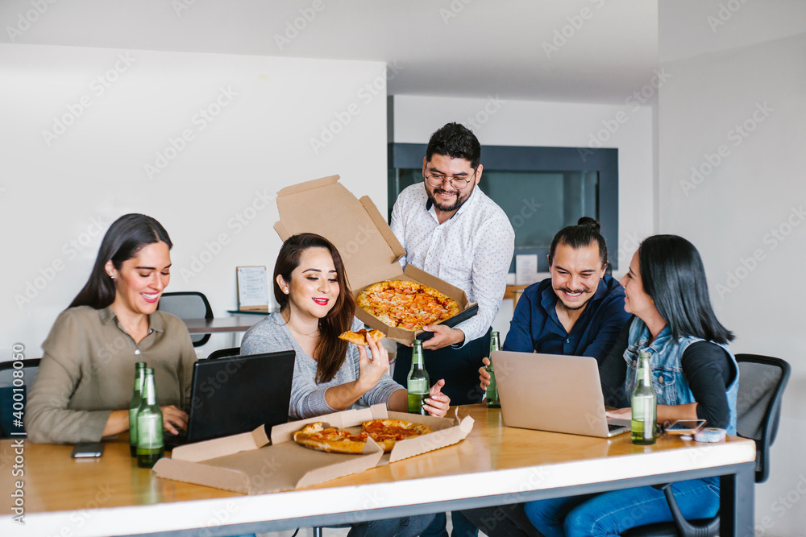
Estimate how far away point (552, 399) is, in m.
1.660
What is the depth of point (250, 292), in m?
5.051
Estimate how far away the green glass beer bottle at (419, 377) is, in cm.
190.3
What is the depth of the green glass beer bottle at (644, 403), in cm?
156.2
